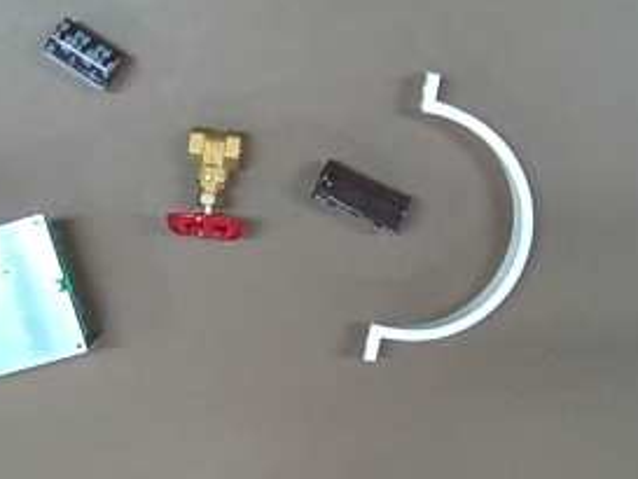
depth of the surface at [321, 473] 66.1 cm.
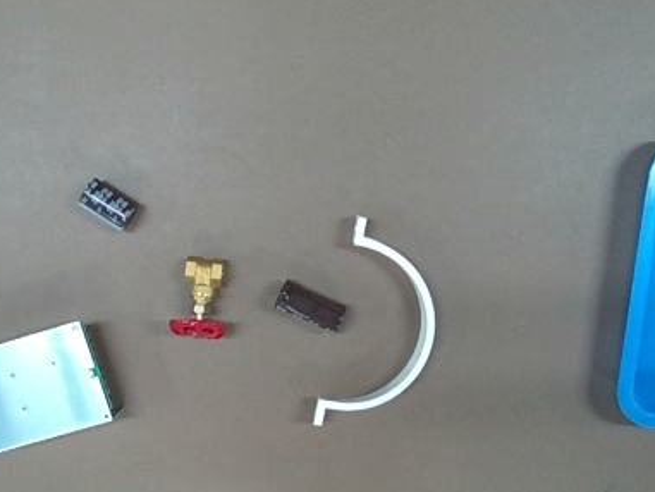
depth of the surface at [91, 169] 61.3 cm.
